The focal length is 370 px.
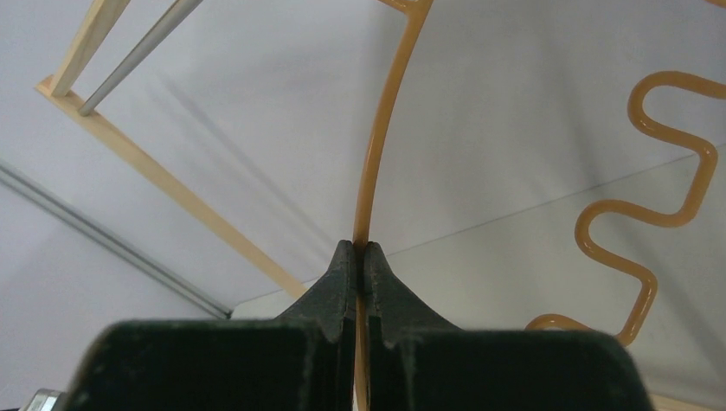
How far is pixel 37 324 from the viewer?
72.5 centimetres

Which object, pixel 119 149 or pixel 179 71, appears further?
pixel 179 71

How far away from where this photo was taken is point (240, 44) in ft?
1.727

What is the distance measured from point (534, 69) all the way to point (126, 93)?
62.6 cm

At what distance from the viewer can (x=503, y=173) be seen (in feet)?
2.089

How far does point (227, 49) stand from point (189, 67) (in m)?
0.072

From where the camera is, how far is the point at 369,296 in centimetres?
9.0

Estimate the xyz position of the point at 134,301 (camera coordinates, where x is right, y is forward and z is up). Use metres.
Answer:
(-0.545, 0.886, -0.229)

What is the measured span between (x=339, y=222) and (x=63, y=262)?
59.9 centimetres

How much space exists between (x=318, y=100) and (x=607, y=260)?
493mm

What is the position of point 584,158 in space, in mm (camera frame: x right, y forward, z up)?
(359, 598, 76)

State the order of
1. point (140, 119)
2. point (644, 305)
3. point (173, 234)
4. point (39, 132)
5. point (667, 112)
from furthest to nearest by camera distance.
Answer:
point (173, 234) > point (39, 132) > point (140, 119) > point (667, 112) > point (644, 305)

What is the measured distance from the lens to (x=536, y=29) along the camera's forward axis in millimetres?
475

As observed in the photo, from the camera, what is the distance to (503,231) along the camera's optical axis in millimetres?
683

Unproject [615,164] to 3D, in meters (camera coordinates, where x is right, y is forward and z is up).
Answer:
(0.411, 0.599, 0.066)

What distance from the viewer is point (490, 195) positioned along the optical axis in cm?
67.2

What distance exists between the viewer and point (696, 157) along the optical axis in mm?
564

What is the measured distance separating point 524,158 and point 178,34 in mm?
559

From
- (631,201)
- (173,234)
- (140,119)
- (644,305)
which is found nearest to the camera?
(644,305)

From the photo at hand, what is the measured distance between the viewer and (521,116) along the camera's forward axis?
56.0cm

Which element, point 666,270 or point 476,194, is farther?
point 476,194

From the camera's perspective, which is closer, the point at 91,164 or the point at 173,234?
the point at 91,164

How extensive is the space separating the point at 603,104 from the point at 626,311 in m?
0.290
